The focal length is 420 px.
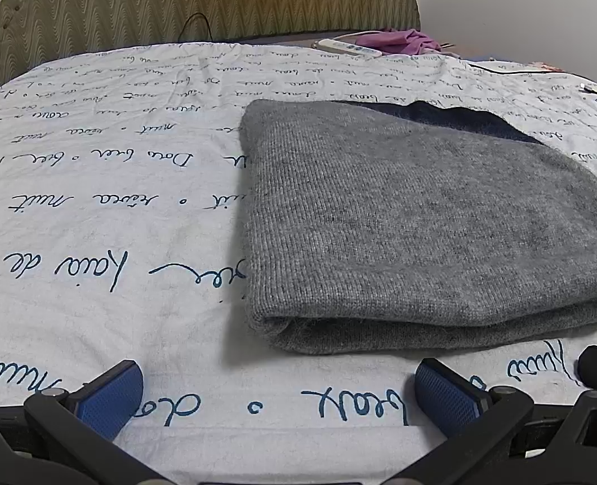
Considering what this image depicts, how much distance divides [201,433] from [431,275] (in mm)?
97

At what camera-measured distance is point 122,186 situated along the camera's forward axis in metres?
0.24

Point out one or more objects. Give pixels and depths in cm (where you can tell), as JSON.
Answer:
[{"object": "remote", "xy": [350, 47]}, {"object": "bed sheet", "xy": [60, 207], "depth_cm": 22.0}, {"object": "grey knitted garment", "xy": [420, 223], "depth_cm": 17.7}]

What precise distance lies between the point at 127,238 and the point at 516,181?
19.9cm

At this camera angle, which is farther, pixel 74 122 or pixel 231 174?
pixel 74 122

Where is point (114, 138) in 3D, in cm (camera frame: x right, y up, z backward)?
(-14.7, 8.5, -31.0)

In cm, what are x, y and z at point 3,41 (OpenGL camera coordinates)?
(-63.6, 45.4, -68.0)

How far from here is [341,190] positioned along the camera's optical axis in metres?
0.18

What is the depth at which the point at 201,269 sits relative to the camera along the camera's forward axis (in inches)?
7.08

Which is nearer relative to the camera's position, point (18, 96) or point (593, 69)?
point (18, 96)

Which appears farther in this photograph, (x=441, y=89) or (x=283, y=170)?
(x=441, y=89)

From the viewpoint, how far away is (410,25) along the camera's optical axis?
1.92 metres

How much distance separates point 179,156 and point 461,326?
0.22 meters

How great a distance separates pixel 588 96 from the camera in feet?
1.93

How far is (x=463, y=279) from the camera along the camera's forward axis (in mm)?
153

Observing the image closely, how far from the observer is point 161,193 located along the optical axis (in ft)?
0.78

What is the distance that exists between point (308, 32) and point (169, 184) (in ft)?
4.53

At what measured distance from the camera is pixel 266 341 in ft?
0.49
